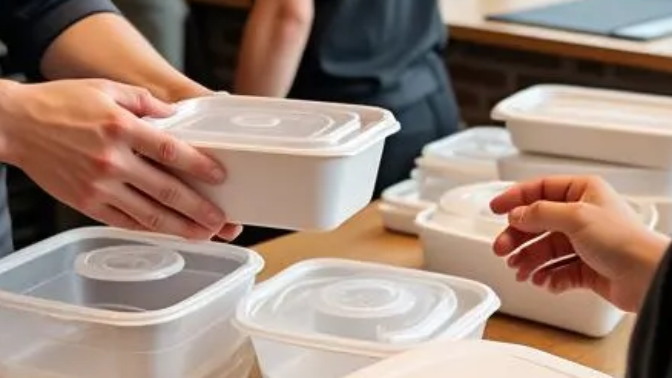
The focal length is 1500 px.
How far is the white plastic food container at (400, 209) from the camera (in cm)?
202.1
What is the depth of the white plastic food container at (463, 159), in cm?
207.6
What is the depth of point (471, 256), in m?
1.729
